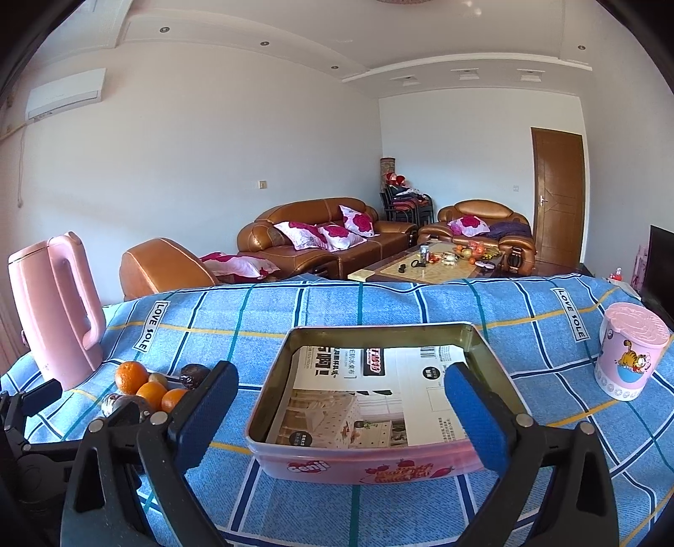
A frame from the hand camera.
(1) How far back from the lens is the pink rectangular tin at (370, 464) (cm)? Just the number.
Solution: 13.3
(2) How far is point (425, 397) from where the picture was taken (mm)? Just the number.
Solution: 222
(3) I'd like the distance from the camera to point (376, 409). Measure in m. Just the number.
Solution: 0.215
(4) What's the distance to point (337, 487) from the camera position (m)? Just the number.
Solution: 0.145
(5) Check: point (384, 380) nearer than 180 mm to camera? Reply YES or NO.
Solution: NO.
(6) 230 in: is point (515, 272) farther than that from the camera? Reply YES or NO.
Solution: NO.
